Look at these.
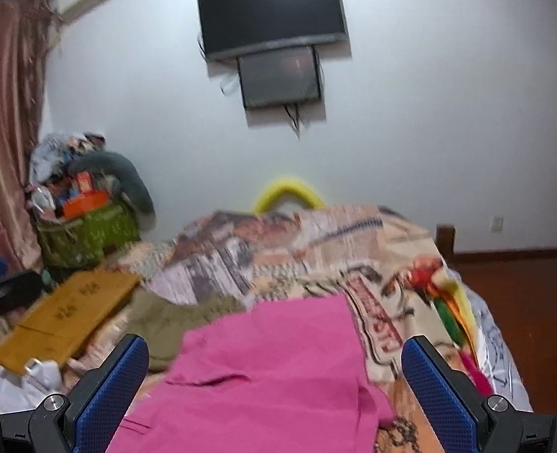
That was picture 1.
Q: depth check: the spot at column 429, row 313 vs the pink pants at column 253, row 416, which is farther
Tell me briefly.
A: The spot at column 429, row 313 is the farther one.
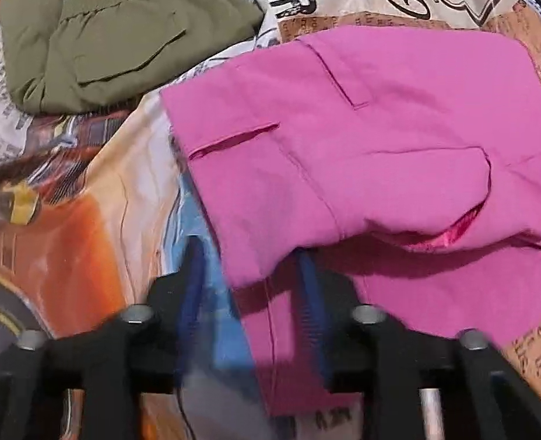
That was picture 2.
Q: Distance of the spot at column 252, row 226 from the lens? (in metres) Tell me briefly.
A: 0.149 metres.
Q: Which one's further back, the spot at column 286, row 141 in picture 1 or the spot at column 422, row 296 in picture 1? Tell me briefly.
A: The spot at column 286, row 141 in picture 1 is farther.
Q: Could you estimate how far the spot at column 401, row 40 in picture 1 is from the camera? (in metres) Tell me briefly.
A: Maybe 1.264 metres.
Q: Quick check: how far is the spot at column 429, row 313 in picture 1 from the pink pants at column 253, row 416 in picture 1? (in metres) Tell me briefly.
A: Somewhere around 0.326 metres.
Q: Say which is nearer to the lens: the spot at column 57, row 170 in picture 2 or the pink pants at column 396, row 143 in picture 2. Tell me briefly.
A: the pink pants at column 396, row 143 in picture 2
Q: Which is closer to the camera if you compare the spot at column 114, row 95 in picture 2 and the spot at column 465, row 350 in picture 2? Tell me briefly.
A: That's the spot at column 465, row 350 in picture 2.
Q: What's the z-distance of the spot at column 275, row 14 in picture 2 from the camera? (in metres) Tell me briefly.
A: Its depth is about 0.274 metres.
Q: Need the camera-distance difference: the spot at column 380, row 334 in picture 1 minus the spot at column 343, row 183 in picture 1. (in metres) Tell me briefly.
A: Depth difference is -1.123 metres.
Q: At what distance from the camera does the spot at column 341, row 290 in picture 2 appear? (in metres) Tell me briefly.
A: Depth: 0.097 metres.
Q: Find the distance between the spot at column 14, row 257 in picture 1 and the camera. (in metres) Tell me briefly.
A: 1.279 metres from the camera.
